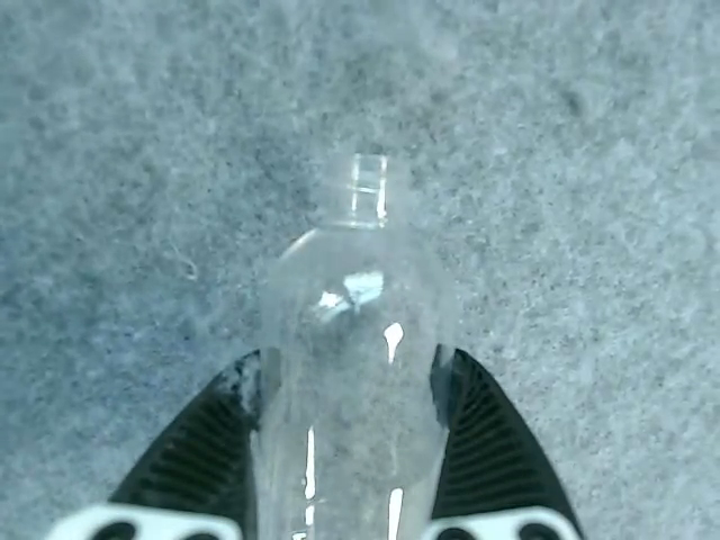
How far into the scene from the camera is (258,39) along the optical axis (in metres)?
0.138

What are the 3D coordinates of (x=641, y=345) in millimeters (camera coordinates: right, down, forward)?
(88, 25, 167)

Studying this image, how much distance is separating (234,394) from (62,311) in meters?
0.064

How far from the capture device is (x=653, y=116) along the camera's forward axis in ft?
0.523

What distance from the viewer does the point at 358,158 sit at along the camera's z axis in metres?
0.145

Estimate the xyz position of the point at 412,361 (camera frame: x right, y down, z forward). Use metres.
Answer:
(0.011, 0.025, 0.139)

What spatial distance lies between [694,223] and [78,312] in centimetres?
18.8

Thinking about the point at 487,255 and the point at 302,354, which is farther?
the point at 487,255

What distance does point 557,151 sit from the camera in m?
0.155

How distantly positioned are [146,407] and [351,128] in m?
0.097

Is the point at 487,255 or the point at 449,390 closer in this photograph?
the point at 449,390

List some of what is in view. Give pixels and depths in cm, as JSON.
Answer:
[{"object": "uncapped bottle", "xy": [354, 326], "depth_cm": 13.5}]

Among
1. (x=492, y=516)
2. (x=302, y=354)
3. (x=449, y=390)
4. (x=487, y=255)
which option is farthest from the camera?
(x=487, y=255)

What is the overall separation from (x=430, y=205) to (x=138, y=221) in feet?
0.266

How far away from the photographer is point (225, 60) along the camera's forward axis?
5.38 inches

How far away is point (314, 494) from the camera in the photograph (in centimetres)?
13.6

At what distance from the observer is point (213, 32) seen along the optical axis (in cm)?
13.6

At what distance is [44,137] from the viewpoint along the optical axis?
13.0 cm
